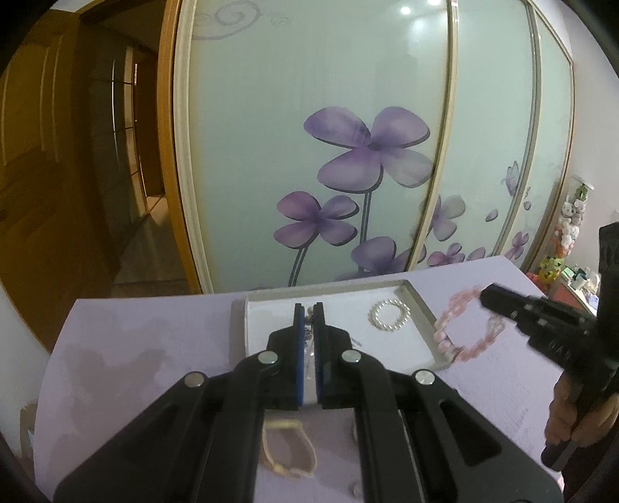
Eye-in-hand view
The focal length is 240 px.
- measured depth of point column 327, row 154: 0.63 m.
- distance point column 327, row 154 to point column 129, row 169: 2.24 m.
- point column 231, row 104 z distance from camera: 0.49 m.
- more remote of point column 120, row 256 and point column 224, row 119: Point column 120, row 256.
